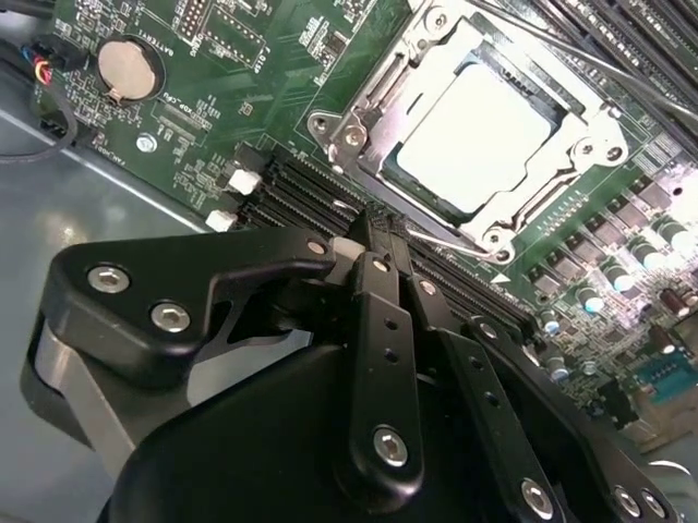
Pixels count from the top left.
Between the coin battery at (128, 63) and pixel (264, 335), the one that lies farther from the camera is the coin battery at (128, 63).
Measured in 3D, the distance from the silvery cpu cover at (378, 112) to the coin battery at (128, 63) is 8.9 cm.
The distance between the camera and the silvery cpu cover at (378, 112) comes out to 15.1 cm.
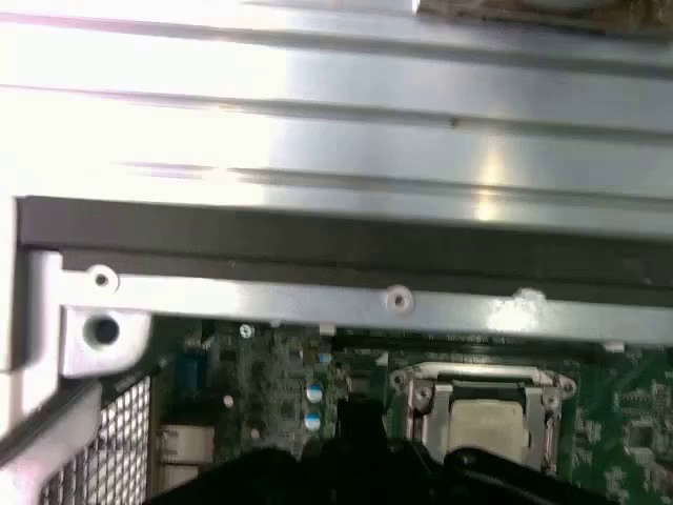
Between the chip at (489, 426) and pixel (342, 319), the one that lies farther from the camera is the chip at (489, 426).
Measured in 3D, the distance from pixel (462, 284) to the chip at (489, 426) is 17.8 cm.
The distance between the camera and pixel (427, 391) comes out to 21.8 cm.
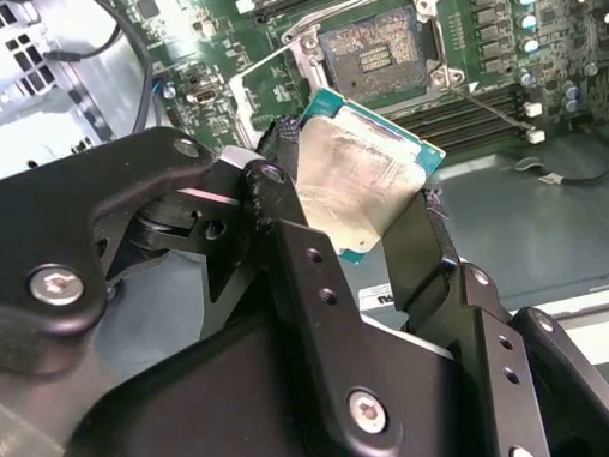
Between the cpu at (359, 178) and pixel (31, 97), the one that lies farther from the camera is pixel (31, 97).
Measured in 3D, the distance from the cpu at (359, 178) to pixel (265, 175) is 4.3 cm.
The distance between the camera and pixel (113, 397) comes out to 5.9 cm.
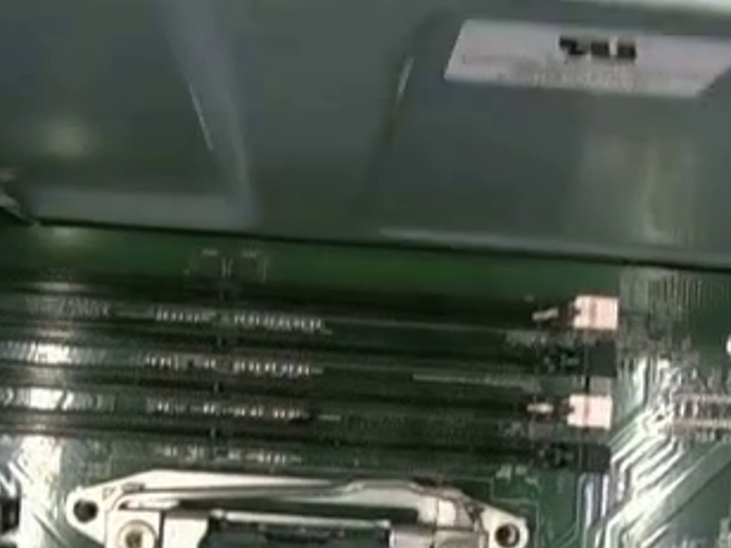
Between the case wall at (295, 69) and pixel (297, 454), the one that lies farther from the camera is pixel (297, 454).
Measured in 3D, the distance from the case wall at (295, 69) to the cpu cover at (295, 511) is 11.6 cm.
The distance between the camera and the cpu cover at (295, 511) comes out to 20.2 cm.
